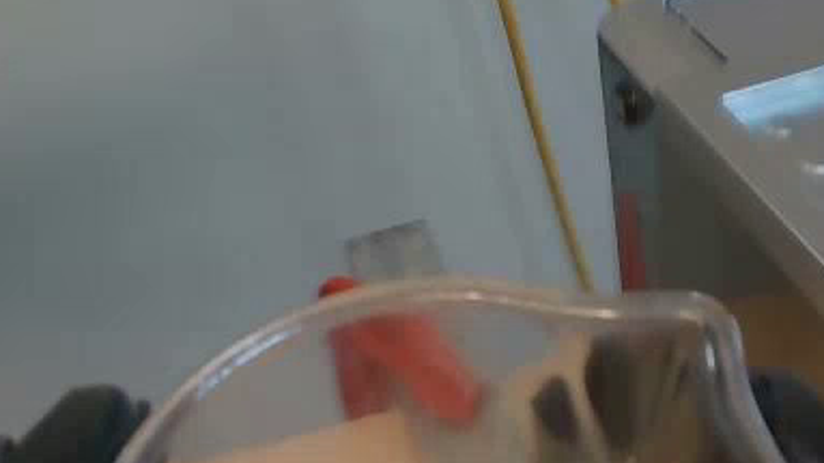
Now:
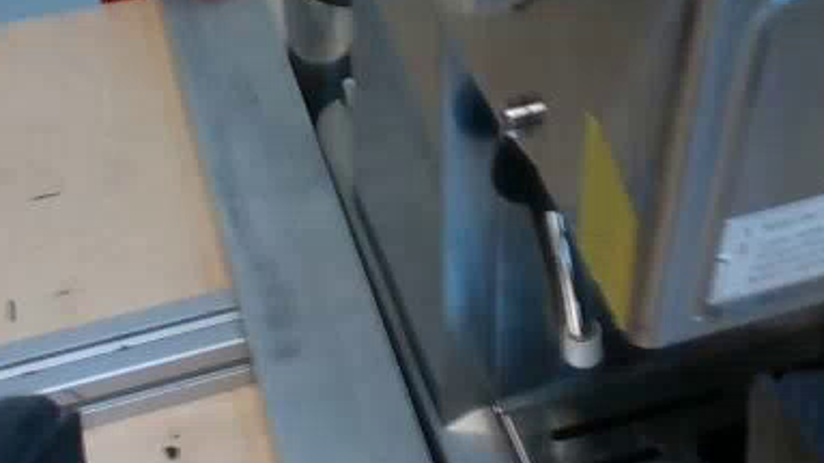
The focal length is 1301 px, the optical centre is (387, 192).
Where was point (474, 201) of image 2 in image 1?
out of view
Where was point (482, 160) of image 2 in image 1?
out of view
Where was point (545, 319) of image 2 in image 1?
out of view
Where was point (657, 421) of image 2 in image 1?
out of view
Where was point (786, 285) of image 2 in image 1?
out of view
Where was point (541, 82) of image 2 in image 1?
out of view
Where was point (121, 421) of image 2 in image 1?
out of view
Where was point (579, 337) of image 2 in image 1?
out of view
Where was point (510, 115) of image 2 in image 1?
out of view
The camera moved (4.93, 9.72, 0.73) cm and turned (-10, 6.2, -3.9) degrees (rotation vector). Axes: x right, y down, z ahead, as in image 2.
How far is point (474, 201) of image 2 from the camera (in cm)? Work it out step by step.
Same point in image 1: out of view, so can't triangulate
Depth by eye: about 38.4 cm
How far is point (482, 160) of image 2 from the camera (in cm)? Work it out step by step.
Same point in image 1: out of view, so can't triangulate
Depth by eye: about 37.3 cm
